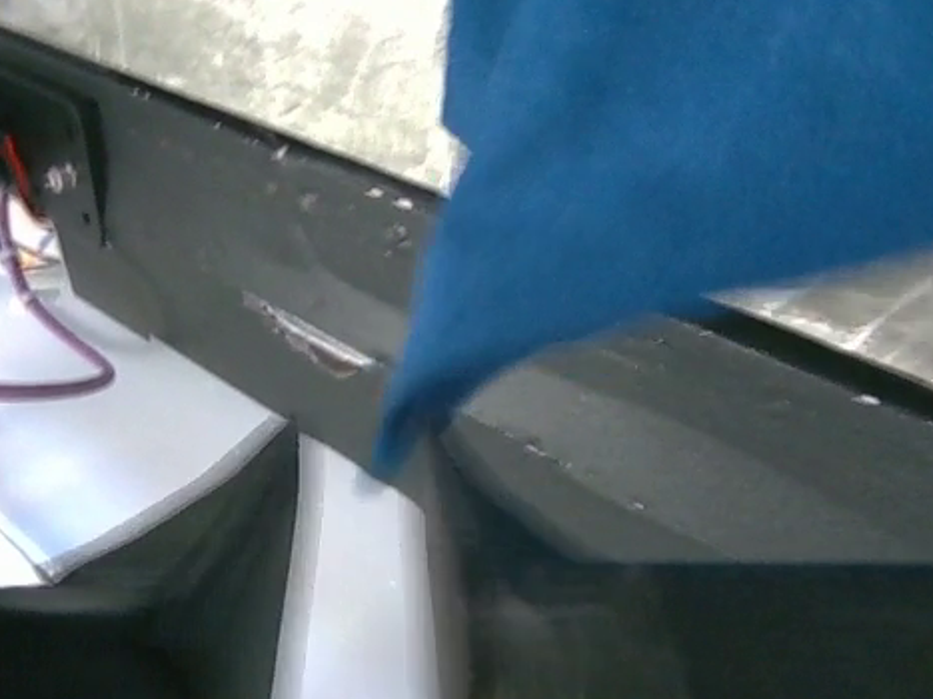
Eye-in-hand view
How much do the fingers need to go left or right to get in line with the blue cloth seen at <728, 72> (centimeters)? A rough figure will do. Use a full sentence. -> Measured left/right from the fingertips, the blue cloth seen at <728, 72> sits 7 cm right.
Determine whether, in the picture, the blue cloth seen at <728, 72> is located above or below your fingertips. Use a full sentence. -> In the picture, the blue cloth seen at <728, 72> is above the fingertips.
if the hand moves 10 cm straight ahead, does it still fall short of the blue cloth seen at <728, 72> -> no
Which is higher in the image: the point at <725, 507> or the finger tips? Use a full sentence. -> The finger tips are higher in the image.
